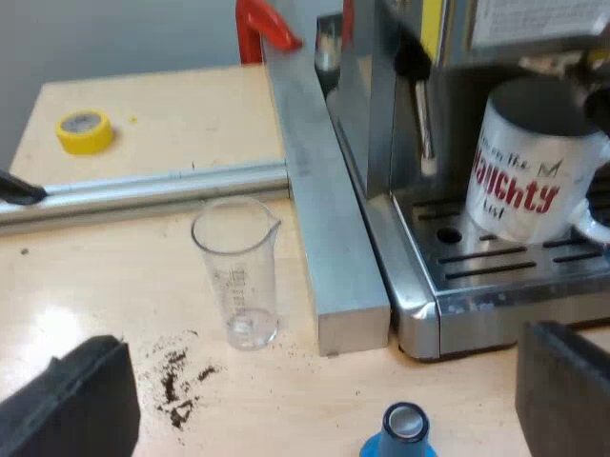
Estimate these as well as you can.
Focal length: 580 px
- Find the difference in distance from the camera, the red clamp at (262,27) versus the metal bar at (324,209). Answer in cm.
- 20.1cm
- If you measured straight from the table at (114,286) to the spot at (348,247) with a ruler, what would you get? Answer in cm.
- 20.5cm
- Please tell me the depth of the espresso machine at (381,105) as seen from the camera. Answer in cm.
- 41.9cm
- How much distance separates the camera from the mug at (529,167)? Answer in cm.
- 37.7cm
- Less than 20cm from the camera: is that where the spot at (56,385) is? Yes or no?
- yes
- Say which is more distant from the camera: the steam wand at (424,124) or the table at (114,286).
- the table
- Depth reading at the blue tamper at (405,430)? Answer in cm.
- 31.6cm
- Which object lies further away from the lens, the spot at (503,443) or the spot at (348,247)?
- the spot at (348,247)
